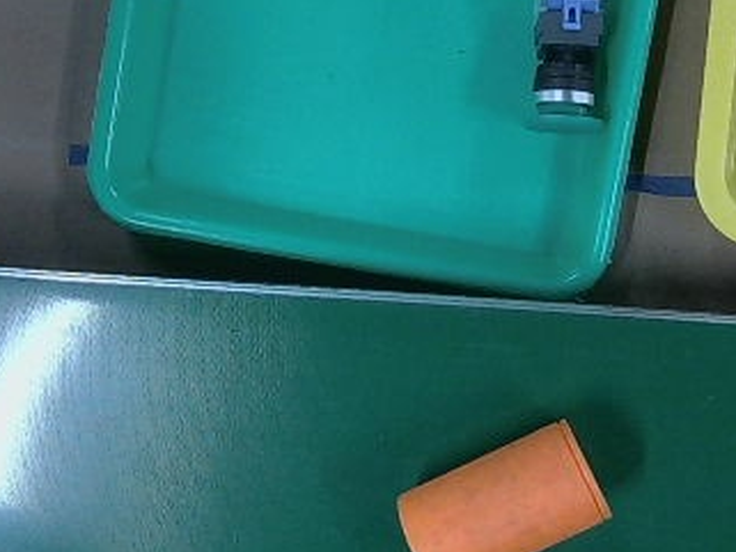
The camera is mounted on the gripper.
* **the spot at pixel column 643, row 26 distance to camera (cm):** 48
* **distance the spot at pixel column 498, row 3 to the spot at pixel column 30, row 296 (cm):** 26
* **measured depth of the spot at pixel column 498, row 3 (cm):** 51
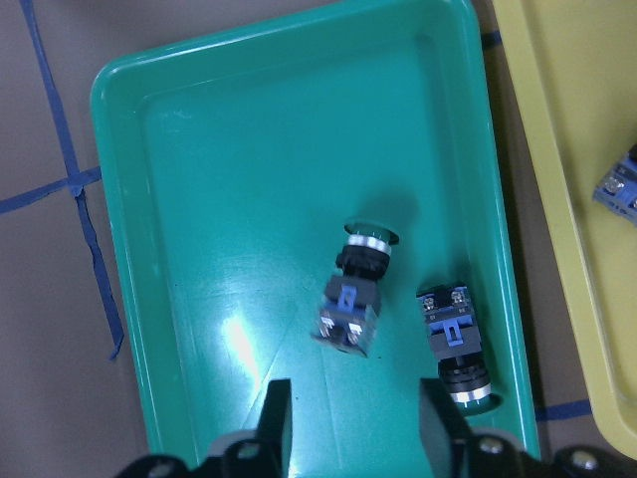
* **the spot at pixel column 449, row 192 distance to camera (cm):** 29
* **distance the spot at pixel column 596, row 358 to the spot at pixel column 484, row 362 (cm):** 6
* **measured depth of the spot at pixel column 411, row 154 (cm):** 30
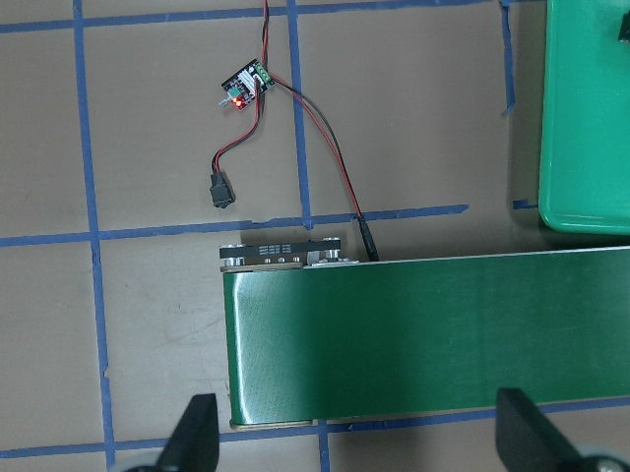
* **the spot at pixel column 193, row 324 distance to camera (cm):** 52
* **distance the spot at pixel column 193, row 324 to the spot at pixel column 157, row 336 (cm):** 4
* **measured depth of the spot at pixel column 157, row 336 (cm):** 52
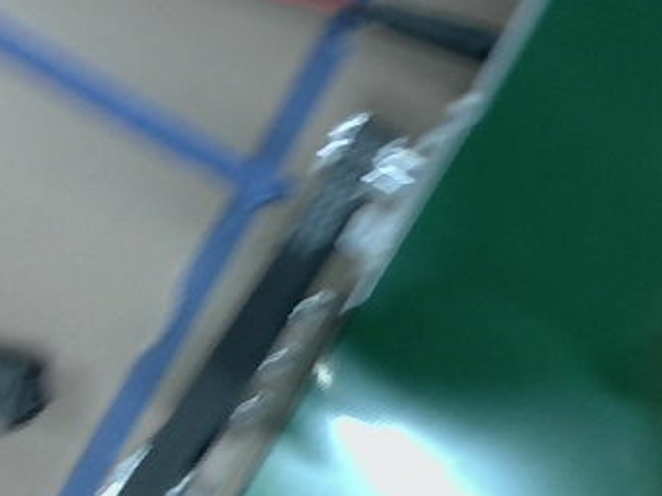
* **the spot at pixel column 40, row 41 distance to camera (cm):** 29
* **distance the spot at pixel column 524, row 36 to the spot at pixel column 647, row 217 (cm):** 5
* **measured depth of the spot at pixel column 274, row 438 (cm):** 21
